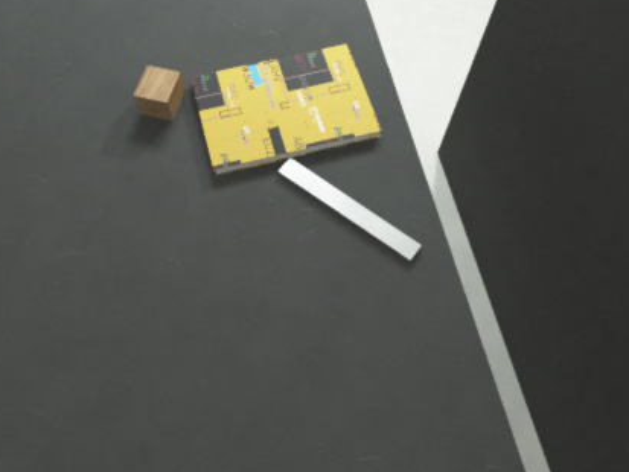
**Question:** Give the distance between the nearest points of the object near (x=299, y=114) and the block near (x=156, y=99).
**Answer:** About 1.2 cm.

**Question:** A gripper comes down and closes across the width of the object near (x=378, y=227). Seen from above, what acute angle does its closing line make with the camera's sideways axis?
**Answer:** About 55 degrees.

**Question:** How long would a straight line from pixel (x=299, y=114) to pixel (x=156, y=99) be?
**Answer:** About 19.2 cm.

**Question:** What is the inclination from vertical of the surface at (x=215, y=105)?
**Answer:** About 90 degrees.

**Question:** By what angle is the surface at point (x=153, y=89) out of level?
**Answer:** About 0 degrees.

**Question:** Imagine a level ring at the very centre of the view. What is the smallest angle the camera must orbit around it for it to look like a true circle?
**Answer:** About 24 degrees.

